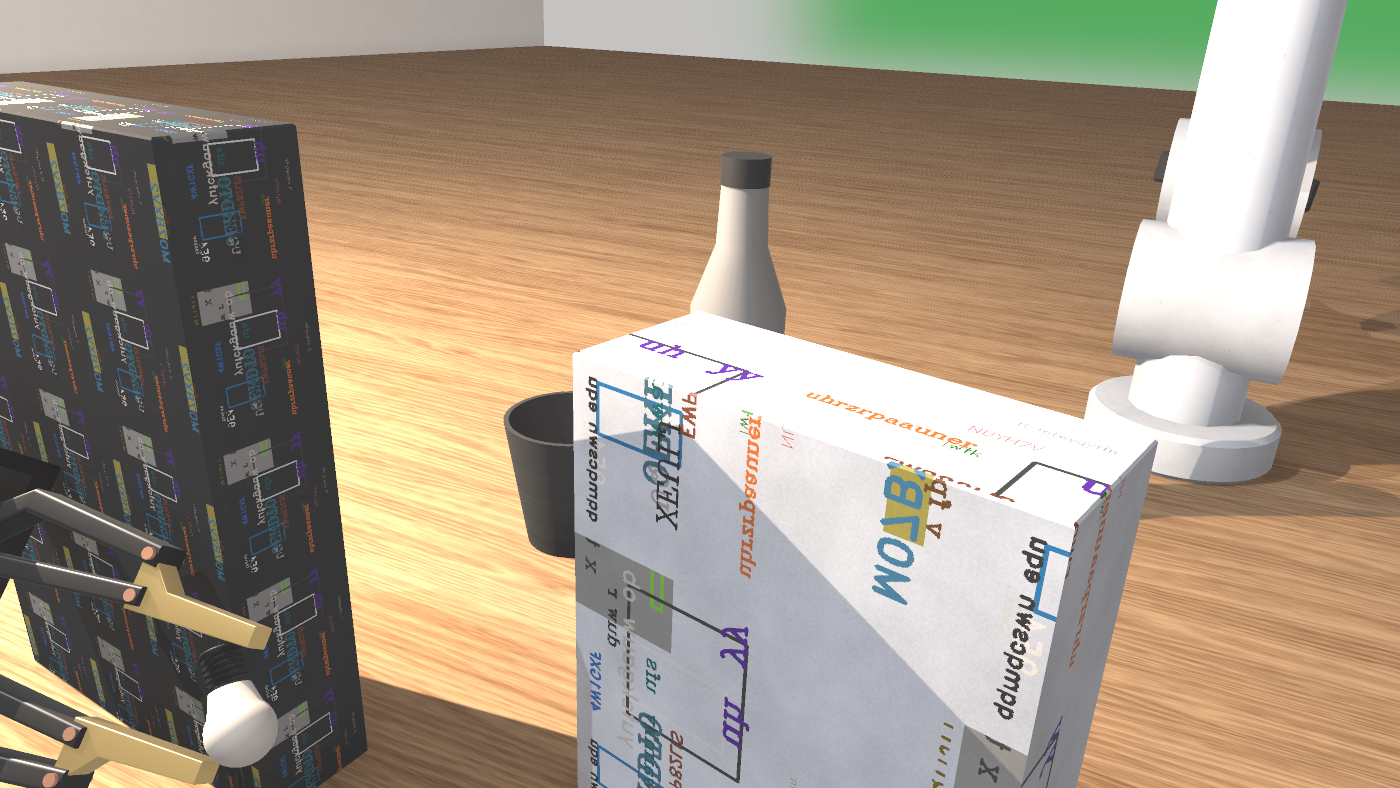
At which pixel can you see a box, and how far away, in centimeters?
(177,410), 33.7 centimeters

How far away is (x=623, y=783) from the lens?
387 millimetres

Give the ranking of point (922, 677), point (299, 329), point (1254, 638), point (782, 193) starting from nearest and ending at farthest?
1. point (922, 677)
2. point (299, 329)
3. point (1254, 638)
4. point (782, 193)

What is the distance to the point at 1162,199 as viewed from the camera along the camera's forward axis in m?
0.887

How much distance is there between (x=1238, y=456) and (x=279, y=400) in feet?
2.120

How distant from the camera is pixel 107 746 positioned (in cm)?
32.8

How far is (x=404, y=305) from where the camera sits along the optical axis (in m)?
1.041

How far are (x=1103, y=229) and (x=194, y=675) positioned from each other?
145.5 centimetres

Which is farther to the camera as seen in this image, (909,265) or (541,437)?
(909,265)

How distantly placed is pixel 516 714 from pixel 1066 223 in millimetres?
1352

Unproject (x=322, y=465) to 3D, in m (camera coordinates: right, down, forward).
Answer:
(-0.146, 0.028, 0.380)

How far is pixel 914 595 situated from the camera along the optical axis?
273mm

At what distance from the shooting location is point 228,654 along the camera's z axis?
0.333m

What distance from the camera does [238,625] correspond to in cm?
33.5

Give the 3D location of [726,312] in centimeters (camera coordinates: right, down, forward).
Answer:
(1.6, -4.9, 58.9)

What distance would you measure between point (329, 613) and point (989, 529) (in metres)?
0.275

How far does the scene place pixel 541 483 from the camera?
0.570 meters

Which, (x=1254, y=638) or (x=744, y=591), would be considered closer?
(x=744, y=591)
